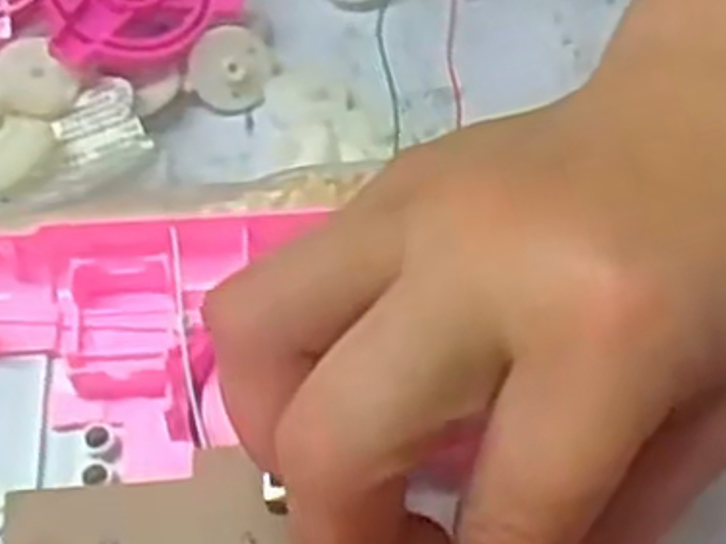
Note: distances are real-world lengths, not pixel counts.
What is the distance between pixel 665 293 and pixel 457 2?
0.193m

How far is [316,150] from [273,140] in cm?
1.5

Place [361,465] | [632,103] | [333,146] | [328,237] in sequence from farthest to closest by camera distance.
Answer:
[333,146], [632,103], [328,237], [361,465]

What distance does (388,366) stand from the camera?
19.2 cm

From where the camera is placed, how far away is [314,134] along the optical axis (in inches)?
13.20

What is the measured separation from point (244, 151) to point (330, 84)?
0.032 metres

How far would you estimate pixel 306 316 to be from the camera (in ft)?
0.677

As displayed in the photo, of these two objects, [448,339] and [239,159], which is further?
[239,159]

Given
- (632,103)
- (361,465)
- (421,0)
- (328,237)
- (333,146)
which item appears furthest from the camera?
(421,0)

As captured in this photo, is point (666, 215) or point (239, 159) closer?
point (666, 215)

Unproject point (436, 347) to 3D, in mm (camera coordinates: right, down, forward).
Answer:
(11, 12, 193)

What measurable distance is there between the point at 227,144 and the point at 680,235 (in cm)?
17.5

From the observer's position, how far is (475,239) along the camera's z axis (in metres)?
0.203

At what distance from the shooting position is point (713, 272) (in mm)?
201

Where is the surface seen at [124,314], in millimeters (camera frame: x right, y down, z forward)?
(-54, 10, 285)

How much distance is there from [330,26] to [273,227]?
109mm

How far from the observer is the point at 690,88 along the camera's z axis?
0.786 feet

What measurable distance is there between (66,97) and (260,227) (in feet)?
0.305

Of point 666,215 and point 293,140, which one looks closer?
point 666,215

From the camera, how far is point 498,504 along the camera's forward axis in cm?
20.1

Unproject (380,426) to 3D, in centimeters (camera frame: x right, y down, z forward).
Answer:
(0.3, 2.3, 19.0)

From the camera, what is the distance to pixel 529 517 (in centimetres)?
20.0

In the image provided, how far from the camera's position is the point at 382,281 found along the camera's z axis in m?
0.207
